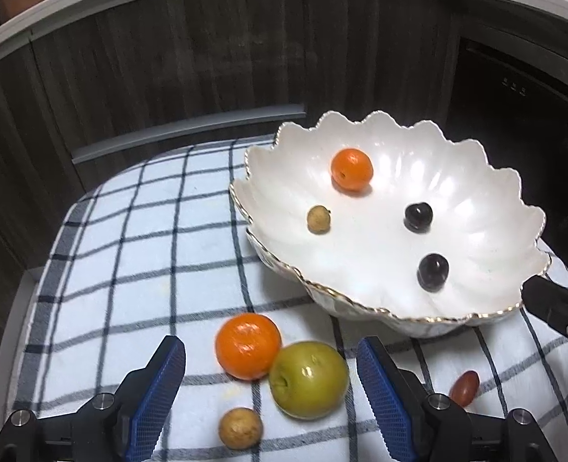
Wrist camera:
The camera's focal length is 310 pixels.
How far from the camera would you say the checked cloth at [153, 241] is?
29.2cm
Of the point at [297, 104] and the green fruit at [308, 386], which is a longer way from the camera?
the point at [297, 104]
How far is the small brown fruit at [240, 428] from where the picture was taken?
14.9cm
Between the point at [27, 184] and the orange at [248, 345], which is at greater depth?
the point at [27, 184]
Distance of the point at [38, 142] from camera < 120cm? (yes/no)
yes
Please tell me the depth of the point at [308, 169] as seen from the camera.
33.8cm
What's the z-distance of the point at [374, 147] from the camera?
35.6cm
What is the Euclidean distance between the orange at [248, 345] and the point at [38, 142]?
75.5cm
